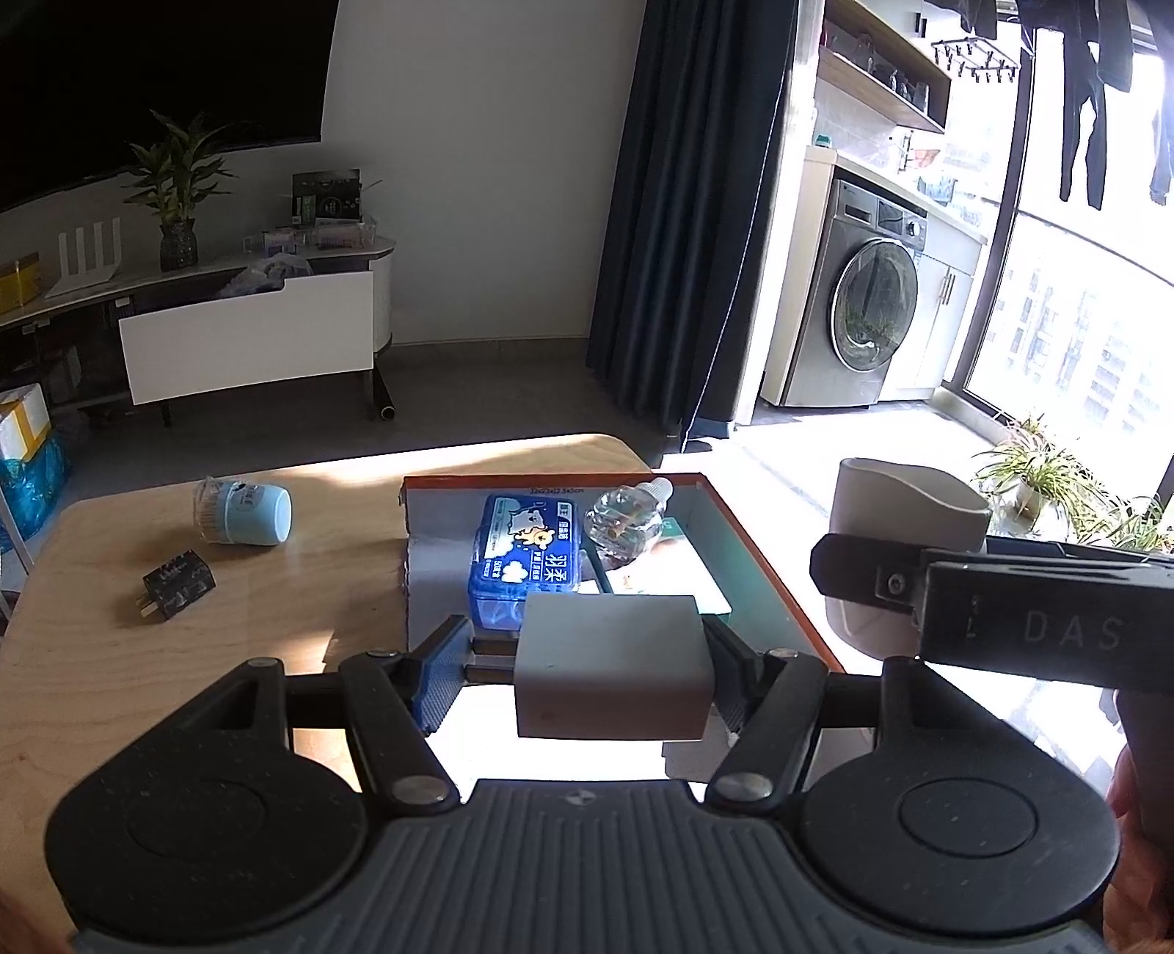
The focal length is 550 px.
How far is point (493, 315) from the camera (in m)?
1.58
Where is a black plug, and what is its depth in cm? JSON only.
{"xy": [177, 584], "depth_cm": 27.1}
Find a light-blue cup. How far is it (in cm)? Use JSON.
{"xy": [243, 514], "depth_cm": 31.7}
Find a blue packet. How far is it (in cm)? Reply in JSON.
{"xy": [525, 566], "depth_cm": 27.9}
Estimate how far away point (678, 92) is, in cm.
104.9
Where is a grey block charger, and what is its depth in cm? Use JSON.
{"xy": [610, 676], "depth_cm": 11.6}
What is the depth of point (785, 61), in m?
0.84
